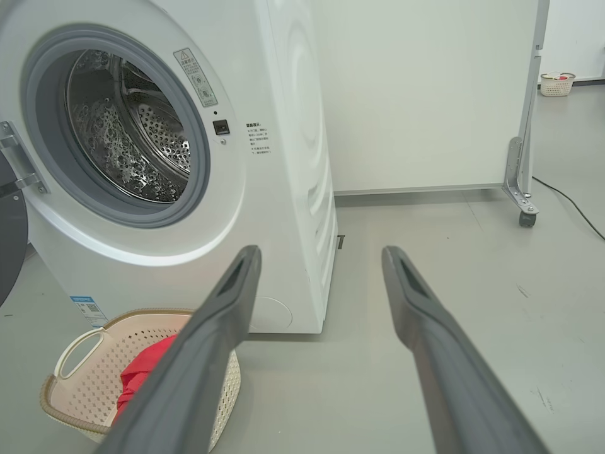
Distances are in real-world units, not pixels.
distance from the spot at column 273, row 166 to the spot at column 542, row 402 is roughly 564 millimeters
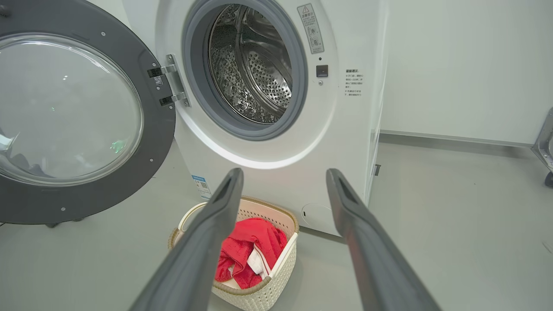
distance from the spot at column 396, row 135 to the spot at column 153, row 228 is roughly 1124 millimeters
